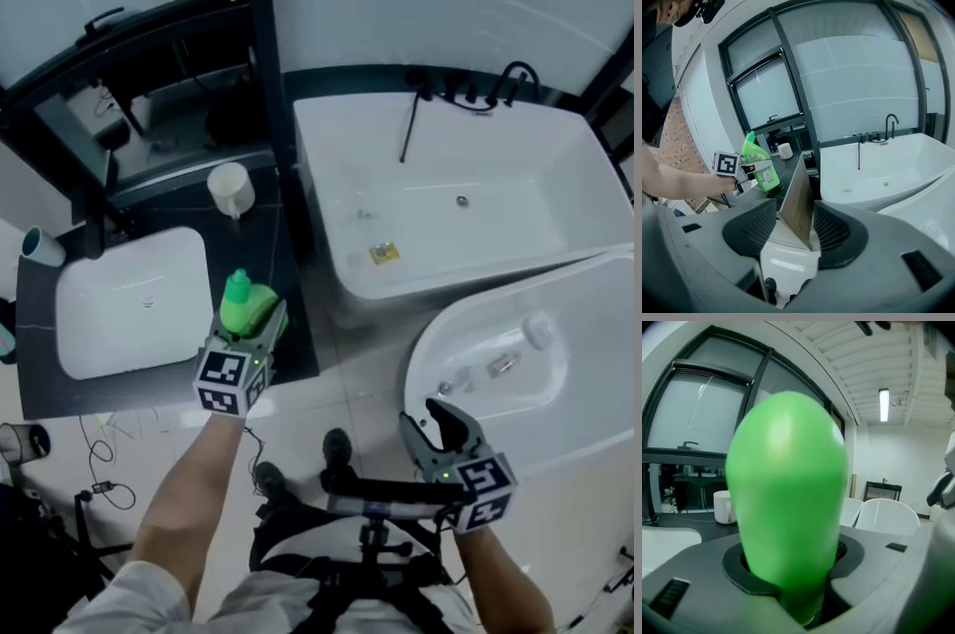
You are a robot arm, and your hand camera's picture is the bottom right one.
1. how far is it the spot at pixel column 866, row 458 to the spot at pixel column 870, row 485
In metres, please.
Approximately 0.913 metres.
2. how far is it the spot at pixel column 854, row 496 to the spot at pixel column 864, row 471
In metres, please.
Approximately 0.897 metres.
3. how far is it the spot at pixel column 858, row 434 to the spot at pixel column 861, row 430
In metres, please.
Approximately 0.217 metres.
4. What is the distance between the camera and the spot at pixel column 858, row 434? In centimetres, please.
Roughly 265.5 centimetres from the viewpoint.
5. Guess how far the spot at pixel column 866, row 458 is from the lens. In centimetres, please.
The depth is 263.7 centimetres.
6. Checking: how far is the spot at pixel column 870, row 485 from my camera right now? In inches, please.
That's 90.6 inches.
